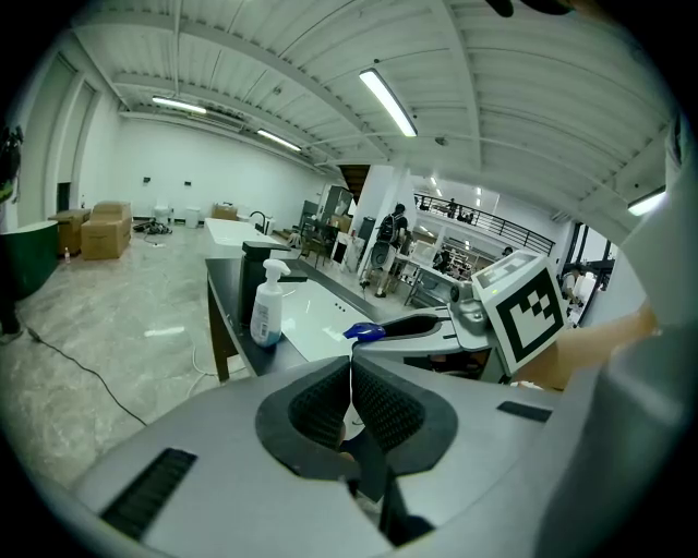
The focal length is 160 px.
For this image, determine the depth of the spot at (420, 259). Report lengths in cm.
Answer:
306.0 cm
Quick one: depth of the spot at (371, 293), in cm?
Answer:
304.1 cm
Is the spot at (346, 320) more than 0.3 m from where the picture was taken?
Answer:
yes
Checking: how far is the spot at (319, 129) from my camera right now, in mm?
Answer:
2856 mm
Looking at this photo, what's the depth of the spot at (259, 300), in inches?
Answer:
10.8 in
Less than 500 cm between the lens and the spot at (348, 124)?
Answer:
yes
